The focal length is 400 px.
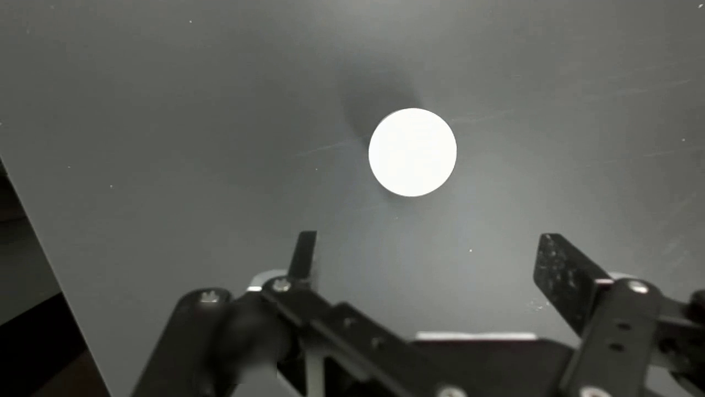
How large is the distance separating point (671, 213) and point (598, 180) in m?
0.07

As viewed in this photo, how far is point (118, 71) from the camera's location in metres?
0.33

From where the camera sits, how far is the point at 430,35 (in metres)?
0.31

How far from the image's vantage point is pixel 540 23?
30.2cm

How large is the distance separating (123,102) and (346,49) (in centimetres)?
19.2

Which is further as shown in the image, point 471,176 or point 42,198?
point 42,198

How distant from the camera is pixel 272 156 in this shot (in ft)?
1.12

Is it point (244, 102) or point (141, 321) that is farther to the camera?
point (141, 321)

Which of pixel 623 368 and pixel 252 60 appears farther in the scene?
pixel 252 60

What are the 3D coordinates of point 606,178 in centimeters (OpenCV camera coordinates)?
(20.3, -1.7, 32.6)

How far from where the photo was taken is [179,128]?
1.119 feet

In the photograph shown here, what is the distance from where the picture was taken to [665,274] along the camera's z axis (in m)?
0.34

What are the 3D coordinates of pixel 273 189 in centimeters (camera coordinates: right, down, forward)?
(-7.0, -0.9, 34.8)

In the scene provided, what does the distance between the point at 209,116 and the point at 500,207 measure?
0.26 m

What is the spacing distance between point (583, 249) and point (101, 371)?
0.47 metres

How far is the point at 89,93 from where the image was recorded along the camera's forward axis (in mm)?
340

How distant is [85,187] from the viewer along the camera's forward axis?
360 millimetres
